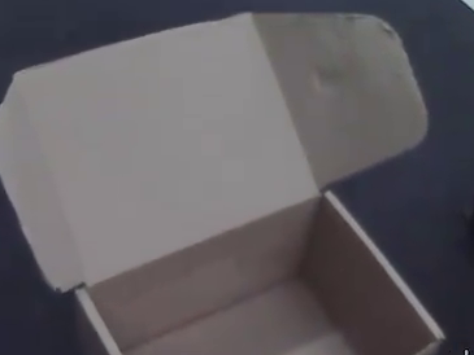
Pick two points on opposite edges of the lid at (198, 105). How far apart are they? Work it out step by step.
Actual size ~ 12.8 cm
Endpoints: (169, 31), (246, 224)
Apparent size = sqrt((246 - 169)**2 + (224 - 31)**2) = 208 px
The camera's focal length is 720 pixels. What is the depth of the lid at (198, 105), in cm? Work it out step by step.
Distance from the camera = focal length * actual size / apparent size = 720 * 12.8 / 208 = 44.3 cm
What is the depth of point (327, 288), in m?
0.482
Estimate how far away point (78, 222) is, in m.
0.398
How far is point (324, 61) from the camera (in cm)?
42.5
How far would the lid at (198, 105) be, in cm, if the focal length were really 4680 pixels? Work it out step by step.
Distance from the camera = focal length * actual size / apparent size = 4680 * 12.8 / 208 = 288.0 cm
